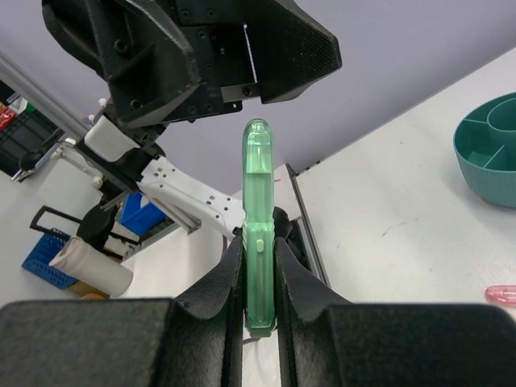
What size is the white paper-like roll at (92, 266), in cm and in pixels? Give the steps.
Real size ≈ 18.9 cm
Endpoints: (61, 250), (128, 285)
Size in the image = √((128 − 61)² + (285 − 250)²) = 76 px
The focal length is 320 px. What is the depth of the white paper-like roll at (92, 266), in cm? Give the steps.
Depth = focal length × real size ÷ size in the image = 320 × 18.9 ÷ 76 = 79.6 cm
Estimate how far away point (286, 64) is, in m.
0.158
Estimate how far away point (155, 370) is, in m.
0.033
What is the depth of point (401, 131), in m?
0.650
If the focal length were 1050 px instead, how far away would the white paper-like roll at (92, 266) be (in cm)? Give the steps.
Depth = focal length × real size ÷ size in the image = 1050 × 18.9 ÷ 76 = 261.1 cm
